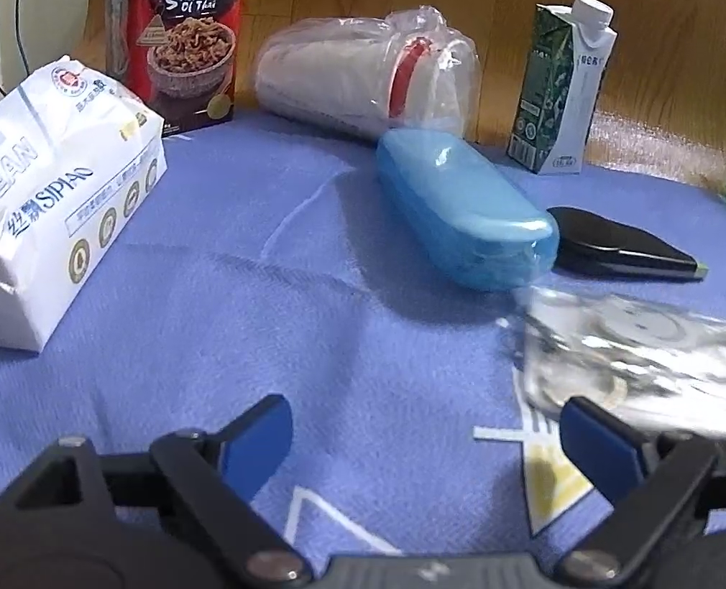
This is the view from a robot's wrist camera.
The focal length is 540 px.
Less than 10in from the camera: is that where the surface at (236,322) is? yes
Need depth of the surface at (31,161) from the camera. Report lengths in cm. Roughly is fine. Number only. 18
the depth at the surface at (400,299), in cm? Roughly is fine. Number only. 21
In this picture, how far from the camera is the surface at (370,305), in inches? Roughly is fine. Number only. 8
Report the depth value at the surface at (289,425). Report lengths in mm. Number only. 140
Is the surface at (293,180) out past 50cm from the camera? no
